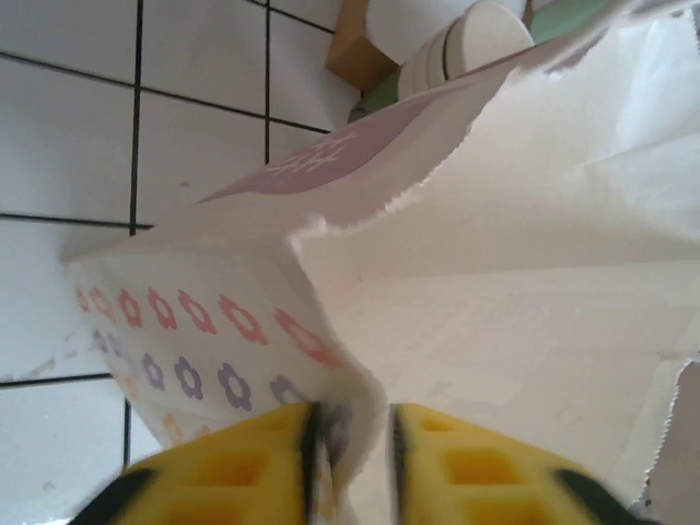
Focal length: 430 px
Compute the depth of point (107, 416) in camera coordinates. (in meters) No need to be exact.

0.28

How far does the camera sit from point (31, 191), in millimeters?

266

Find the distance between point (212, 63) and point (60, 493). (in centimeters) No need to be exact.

32

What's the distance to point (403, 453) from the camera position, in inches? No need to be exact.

3

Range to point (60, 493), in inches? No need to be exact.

10

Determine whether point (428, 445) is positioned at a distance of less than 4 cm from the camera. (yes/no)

No

